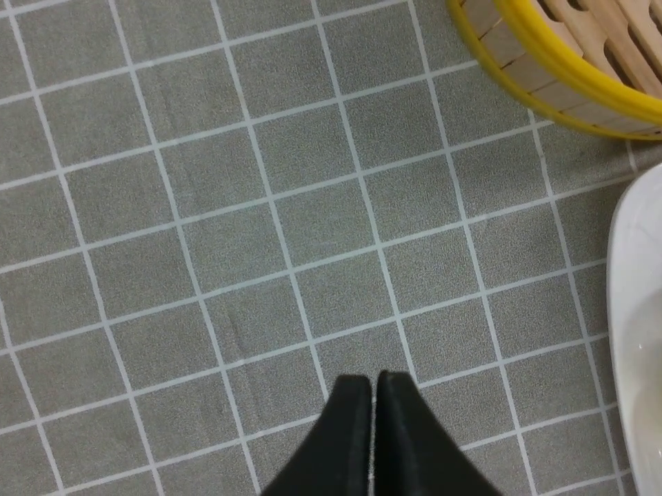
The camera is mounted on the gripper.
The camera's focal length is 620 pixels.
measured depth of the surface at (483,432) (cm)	33.5
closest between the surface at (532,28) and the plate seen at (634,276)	surface at (532,28)
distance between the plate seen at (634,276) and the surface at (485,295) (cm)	7.8
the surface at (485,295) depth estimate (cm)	33.1
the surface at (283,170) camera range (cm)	32.1
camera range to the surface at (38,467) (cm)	32.5
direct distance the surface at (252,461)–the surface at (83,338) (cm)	10.8
